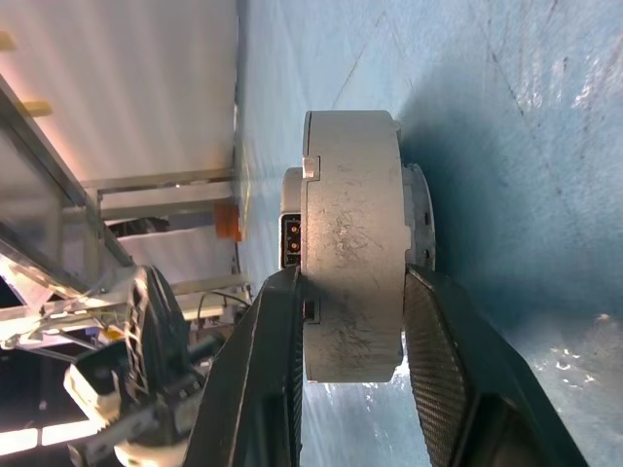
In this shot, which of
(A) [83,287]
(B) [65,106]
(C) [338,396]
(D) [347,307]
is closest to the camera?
(D) [347,307]

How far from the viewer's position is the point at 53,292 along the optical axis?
0.864m

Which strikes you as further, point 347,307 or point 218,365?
point 347,307

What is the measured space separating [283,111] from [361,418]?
0.261 meters

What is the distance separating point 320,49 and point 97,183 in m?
0.905

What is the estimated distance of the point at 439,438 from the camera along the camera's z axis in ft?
0.234

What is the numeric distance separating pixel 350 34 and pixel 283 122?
7.04 inches

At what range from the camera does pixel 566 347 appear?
0.083 m

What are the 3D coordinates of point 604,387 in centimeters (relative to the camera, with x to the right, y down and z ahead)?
(5.9, 3.1, 7.5)

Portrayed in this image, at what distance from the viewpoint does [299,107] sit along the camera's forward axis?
11.71 inches

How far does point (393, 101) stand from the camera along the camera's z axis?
0.150 m

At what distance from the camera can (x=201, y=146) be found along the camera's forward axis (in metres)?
0.913

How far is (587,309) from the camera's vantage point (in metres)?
0.077

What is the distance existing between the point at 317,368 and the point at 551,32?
0.306 ft

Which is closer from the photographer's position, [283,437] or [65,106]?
[283,437]

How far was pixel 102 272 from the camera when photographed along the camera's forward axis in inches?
39.38

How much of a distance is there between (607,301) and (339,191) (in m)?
0.060

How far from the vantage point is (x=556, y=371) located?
0.086m

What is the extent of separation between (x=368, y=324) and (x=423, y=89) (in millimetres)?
81

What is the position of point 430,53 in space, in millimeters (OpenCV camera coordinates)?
(39, -57, 120)

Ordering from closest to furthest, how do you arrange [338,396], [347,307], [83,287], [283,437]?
[283,437] < [347,307] < [338,396] < [83,287]

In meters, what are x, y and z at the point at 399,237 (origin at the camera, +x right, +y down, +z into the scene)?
(0.022, 0.001, 0.091)

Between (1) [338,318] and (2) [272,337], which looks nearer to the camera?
(2) [272,337]
